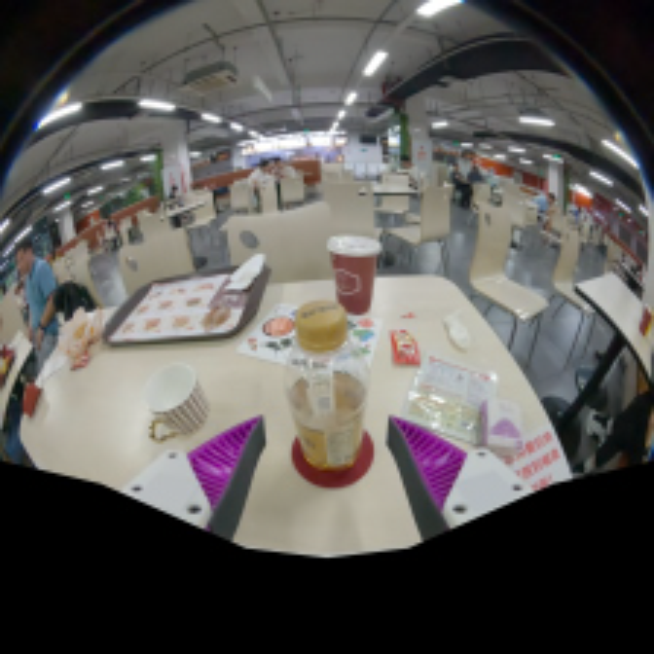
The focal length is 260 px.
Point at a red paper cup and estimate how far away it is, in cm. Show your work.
Location: (354, 275)
Edges: (332, 271), (373, 277)
Span in the image = √((373 - 332)² + (277 - 271)²) = 41 px
Actual span ≈ 6.7 cm
Distance from the camera = focal length · actual span / span in the image = 260 · 6.7 / 41 = 42.5 cm
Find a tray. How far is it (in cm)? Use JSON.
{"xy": [182, 305], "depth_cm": 52.2}
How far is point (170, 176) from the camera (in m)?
4.799
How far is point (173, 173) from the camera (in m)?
4.782
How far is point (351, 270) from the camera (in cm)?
39.9
